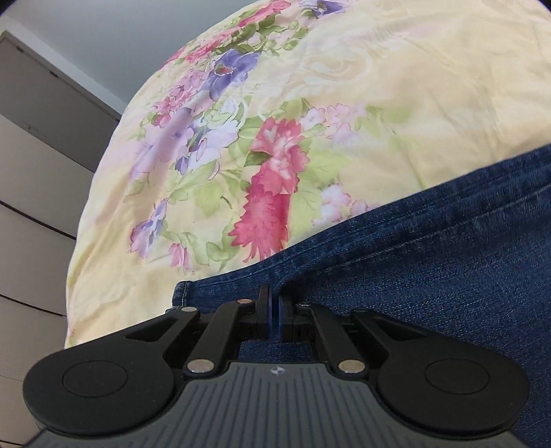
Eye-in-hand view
<question>Find the depth of the yellow floral bedsheet @ <395, 103>.
(1) 0.303 metres
(2) 0.151 metres</question>
<answer>2</answer>
<question>What depth does the camera see the spot at <199, 271> at?
(1) 0.193 metres
(2) 0.294 metres</question>
<answer>1</answer>
<question>Seen from the camera, which is farther off, the spot at <129, 146> or the spot at <293, 429>?
(1) the spot at <293, 429>
(2) the spot at <129, 146></question>
<answer>2</answer>
<question>how far apart the spot at <199, 271> and the yellow floral bedsheet @ <395, 103>
(1) 0.277 metres
(2) 0.192 metres</question>
<answer>2</answer>
<question>Distance of the spot at <126, 47> from camera < 0.81 metres?
(1) Yes
(2) No</question>
<answer>2</answer>
<question>Is the spot at <257, 66> in front of the spot at <218, 266>, as seen from the camera?
(1) No
(2) Yes</question>
<answer>1</answer>
<question>How far away does the spot at <436, 272> sit from the point where this was shot?
(1) 0.214 metres
(2) 0.102 metres
(3) 0.049 metres
(4) 0.447 metres</question>
<answer>2</answer>
<question>Distance between the spot at <293, 429> and the spot at <126, 47> please
(1) 8.427 metres
(2) 2.307 metres
(3) 4.409 metres
(4) 1.207 metres</question>
<answer>2</answer>
